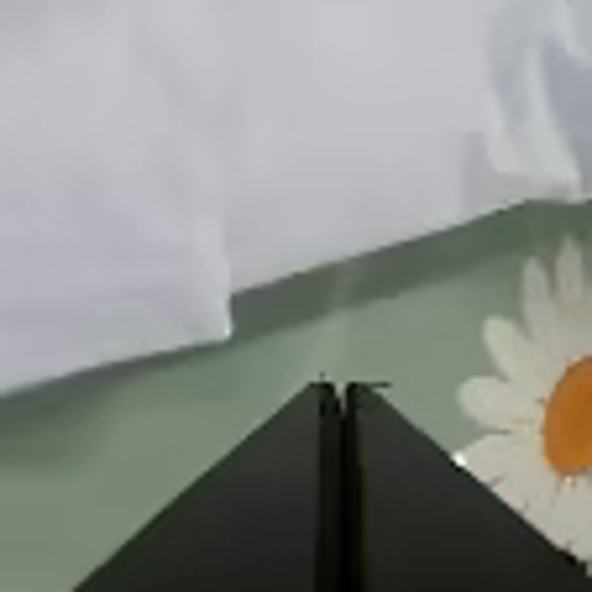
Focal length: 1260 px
> Does point [233, 385] appear deeper in the image than point [573, 7]?
no
> Where along the depth axis is point [81, 44], counting from the camera? Use a full sentence.
The range from the camera to point [81, 44] is 26.6 centimetres.
> What distance separates point [542, 96] from the camera? Use a full sentence.
The z-distance from the camera to point [542, 96] is 36.4 centimetres.
> Let me know the depth of point [432, 159]. Use a full sentence.
The camera depth at point [432, 159] is 33.8 centimetres.
> Q: distance between point [573, 7] and point [542, 96]? Use a full sentence.
Point [573, 7] and point [542, 96] are 3.0 centimetres apart.
> Quick sanity check: point [557, 217] more than 23 centimetres out from the camera?
yes
